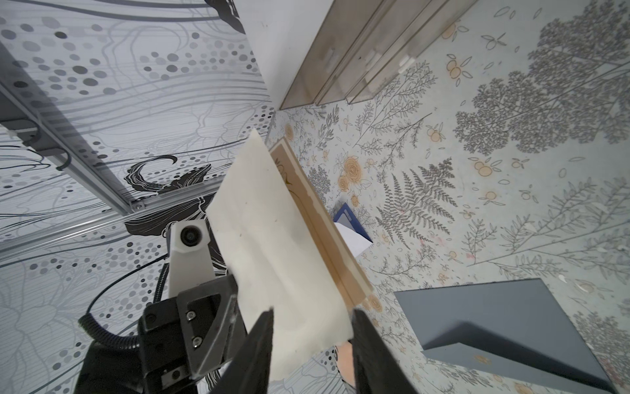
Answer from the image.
Q1. tcp to the dark grey envelope along the approach axis, how far
Report lengths in cm. Round it.
A1. 10 cm

Q2. With respect to the gripper, is the dark grey envelope located on the left or on the right?
A2. Right

